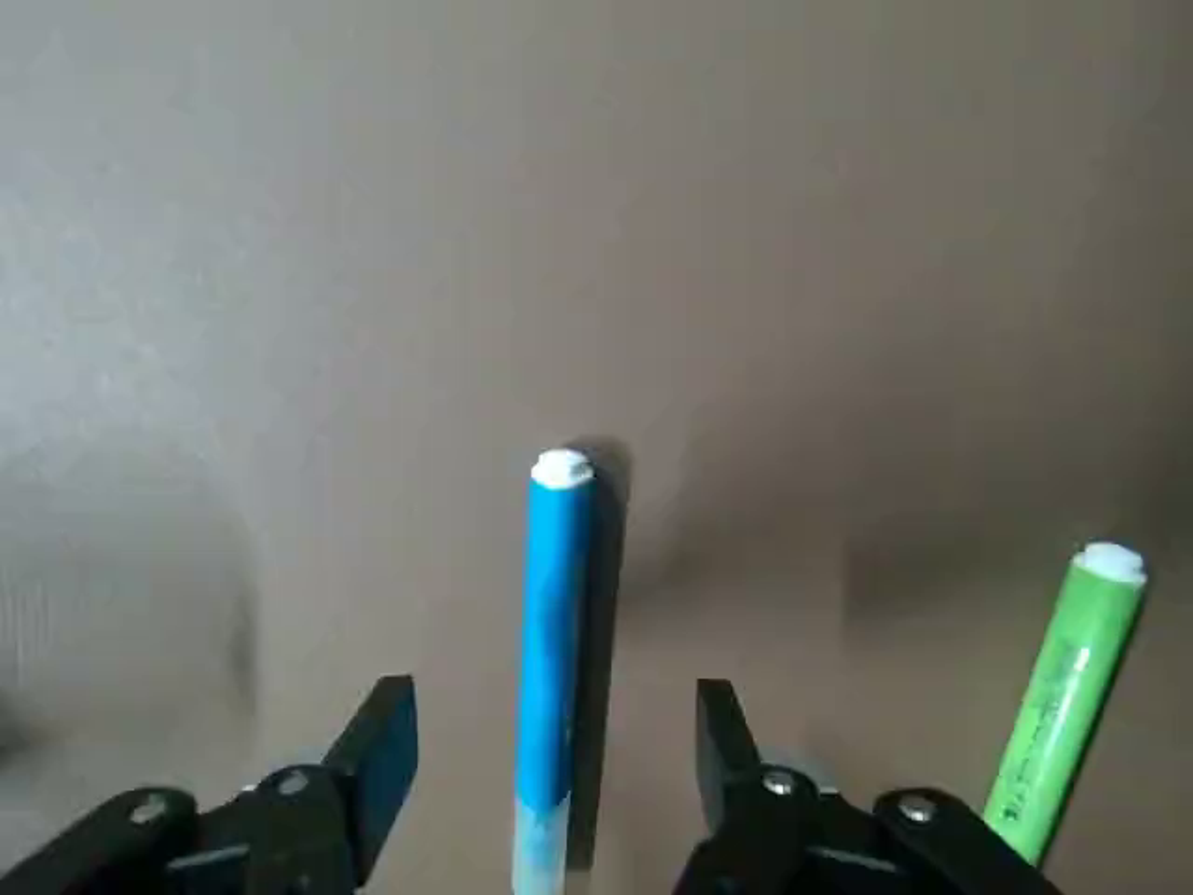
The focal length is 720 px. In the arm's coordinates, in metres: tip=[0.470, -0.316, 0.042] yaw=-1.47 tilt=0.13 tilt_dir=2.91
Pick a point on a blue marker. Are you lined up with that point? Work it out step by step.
Blue marker: pixel (554, 644)
Spot straight below the gripper: (570, 639)
Gap right in the image ~ -0.004 m
Gap up in the image ~ -0.002 m
Image right, in the arm's axes = (cos(yaw), sin(yaw)) = (cos(-1.47), sin(-1.47)) = (0.101, -0.995)
Image up, in the arm's axes = (-sin(yaw), cos(yaw)) = (0.995, 0.101)
Move = gap right * image right + gap up * image up = -0.004 * (0.101, -0.995) + (-0.002) * (0.995, 0.101) = (-0.002, 0.004) m
New position = tip + move = (0.470, -0.316) + (-0.002, 0.004) = (0.468, -0.312) m
Distance to move = sqrt((-0.002)**2 + 0.004**2) = 0.004 m
Lined up (within 0.02 m)? 0.004 < 0.02, so yes
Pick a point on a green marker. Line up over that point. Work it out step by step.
Green marker: pixel (1067, 700)
Spot straight below the gripper: (570, 639)
Gap right in the image ~ 0.126 m
Gap up in the image ~ -0.016 m
Image right, in the arm's axes = (cos(yaw), sin(yaw)) = (cos(-1.47), sin(-1.47)) = (0.101, -0.995)
Image up, in the arm's axes = (-sin(yaw), cos(yaw)) = (0.995, 0.101)
Move = gap right * image right + gap up * image up = 0.126 * (0.101, -0.995) + (-0.016) * (0.995, 0.101) = (-0.003, -0.127) m
New position = tip + move = (0.470, -0.316) + (-0.003, -0.127) = (0.467, -0.443) m
Distance to move = sqrt((-0.003)**2 + (-0.127)**2) = 0.127 m
Lined up to begin with (within 0.02 m)? 0.127 >= 0.02, so no
